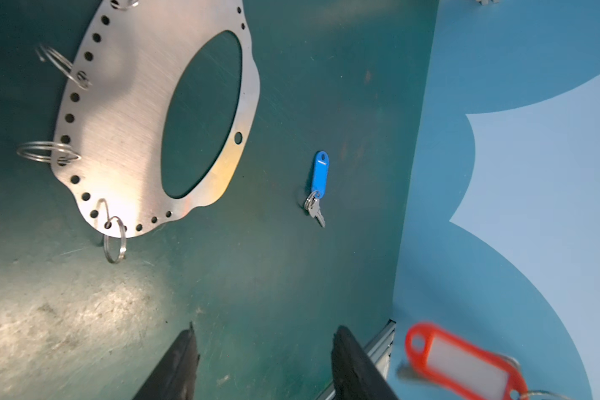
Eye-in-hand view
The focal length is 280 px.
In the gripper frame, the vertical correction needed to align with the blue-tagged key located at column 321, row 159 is 3.2 cm down.
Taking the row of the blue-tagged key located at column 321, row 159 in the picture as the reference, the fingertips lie below it.
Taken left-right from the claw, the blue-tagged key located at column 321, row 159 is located 6.6 cm right.
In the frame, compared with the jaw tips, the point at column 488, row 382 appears lower.
